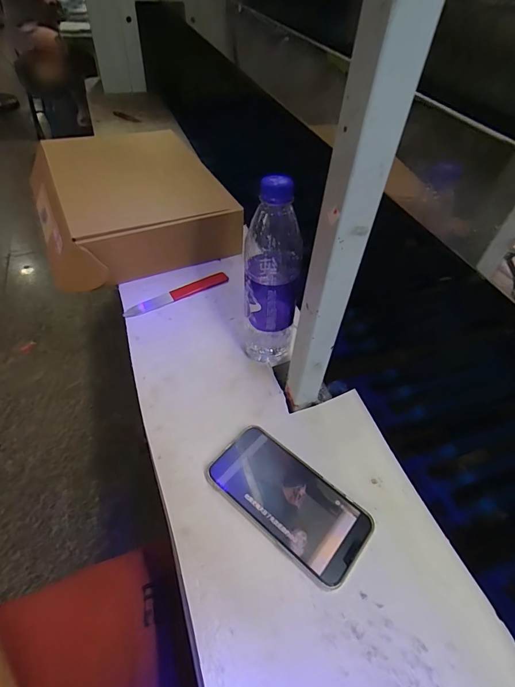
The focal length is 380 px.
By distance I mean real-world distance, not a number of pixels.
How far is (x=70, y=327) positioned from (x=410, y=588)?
4.916 feet

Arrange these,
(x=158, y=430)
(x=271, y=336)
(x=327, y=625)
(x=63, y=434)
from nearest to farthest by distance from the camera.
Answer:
(x=327, y=625), (x=158, y=430), (x=271, y=336), (x=63, y=434)

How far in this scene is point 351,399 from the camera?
17.95 inches

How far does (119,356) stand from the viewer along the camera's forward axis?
1302 mm

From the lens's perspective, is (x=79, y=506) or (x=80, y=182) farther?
(x=79, y=506)

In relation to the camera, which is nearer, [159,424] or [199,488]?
[199,488]

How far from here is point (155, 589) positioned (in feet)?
1.508

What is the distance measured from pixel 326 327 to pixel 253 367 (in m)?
0.160

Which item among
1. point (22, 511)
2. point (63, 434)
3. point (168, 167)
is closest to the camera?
point (168, 167)

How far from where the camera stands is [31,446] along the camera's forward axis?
1164 mm

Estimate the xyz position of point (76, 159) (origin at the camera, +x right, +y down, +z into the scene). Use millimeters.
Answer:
(-376, -383, 781)

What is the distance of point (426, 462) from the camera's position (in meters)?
0.503

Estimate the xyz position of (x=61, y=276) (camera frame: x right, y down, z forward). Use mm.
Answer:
(-281, -96, 539)

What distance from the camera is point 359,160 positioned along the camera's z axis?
238mm

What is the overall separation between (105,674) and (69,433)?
0.921 metres

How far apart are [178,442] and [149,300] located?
241 millimetres

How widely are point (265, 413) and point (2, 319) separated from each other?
1.508 metres

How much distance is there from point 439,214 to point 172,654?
23.86 inches

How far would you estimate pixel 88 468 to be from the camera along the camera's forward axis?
1132 mm

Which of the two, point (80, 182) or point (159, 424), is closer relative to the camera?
point (159, 424)

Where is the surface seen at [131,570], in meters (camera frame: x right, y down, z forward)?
(-0.158, 0.286, 0.473)

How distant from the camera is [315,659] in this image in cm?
30.3

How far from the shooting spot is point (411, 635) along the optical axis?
12.43 inches
